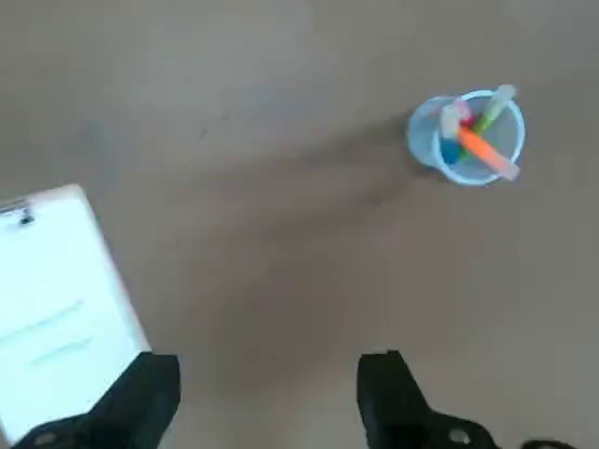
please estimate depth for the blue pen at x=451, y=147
0.448 m
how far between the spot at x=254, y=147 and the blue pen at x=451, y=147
0.217 m
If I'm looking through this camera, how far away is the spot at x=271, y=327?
0.549 m
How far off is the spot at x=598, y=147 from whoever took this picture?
0.515 m
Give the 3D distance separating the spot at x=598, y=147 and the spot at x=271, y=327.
0.468 m
